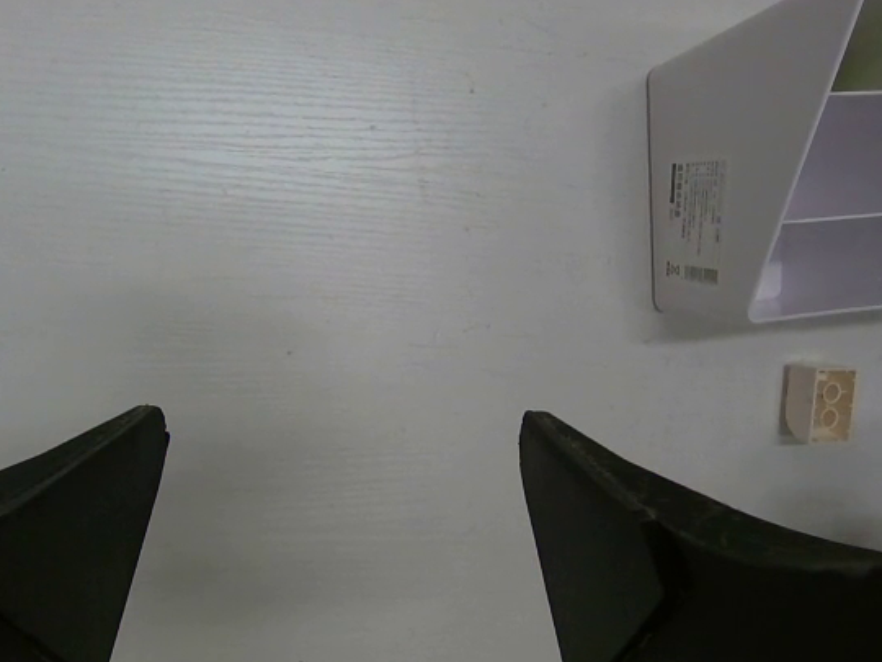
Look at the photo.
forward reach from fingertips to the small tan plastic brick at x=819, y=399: 15 centimeters
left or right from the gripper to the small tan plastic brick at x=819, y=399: right
